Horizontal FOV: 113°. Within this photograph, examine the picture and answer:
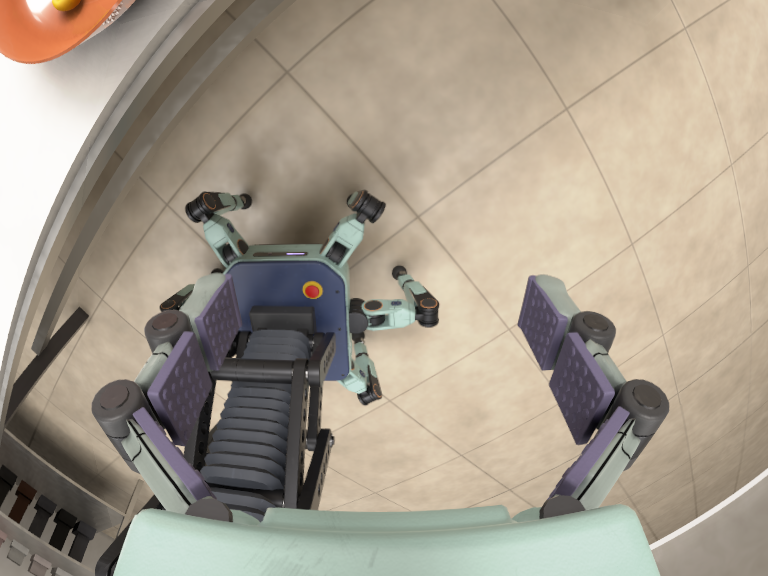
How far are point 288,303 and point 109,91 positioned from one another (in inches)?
28.67

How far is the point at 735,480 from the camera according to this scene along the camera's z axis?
256.8cm

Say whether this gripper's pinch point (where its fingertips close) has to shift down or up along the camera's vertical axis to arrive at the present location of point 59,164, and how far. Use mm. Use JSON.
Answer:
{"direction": "up", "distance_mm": 108}

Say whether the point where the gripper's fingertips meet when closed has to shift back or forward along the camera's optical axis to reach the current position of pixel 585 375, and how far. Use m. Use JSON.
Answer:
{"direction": "back", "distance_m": 0.046}

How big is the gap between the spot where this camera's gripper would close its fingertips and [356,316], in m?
0.833

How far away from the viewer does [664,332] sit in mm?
1387

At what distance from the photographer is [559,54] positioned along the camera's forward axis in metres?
0.862

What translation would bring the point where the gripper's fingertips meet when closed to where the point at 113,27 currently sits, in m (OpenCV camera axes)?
(-0.193, -0.191, 0.048)

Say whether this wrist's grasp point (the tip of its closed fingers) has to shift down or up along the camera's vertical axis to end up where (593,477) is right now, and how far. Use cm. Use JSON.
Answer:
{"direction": "down", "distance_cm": 3.4}

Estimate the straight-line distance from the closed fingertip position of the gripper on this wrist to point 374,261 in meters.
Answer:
1.057

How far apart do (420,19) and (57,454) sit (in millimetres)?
3276

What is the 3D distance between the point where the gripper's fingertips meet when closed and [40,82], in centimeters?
33.3

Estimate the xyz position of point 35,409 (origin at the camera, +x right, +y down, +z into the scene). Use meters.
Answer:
(-2.180, 0.760, 1.665)

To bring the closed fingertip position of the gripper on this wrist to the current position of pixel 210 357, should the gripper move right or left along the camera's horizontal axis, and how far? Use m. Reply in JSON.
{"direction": "left", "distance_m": 0.055}

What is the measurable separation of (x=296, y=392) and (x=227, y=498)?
0.215m

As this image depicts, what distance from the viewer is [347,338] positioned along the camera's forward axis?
38.62 inches

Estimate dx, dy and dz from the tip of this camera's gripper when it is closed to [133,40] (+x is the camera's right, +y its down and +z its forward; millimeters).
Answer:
(-175, -178, 56)

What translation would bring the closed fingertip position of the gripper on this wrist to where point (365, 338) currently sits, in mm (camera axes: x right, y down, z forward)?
(-63, 172, 1210)

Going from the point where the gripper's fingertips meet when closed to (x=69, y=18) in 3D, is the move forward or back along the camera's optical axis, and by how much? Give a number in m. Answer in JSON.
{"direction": "forward", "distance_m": 0.027}

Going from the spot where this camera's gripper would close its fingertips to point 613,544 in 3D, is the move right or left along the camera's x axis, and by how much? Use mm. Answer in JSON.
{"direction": "right", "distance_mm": 33}
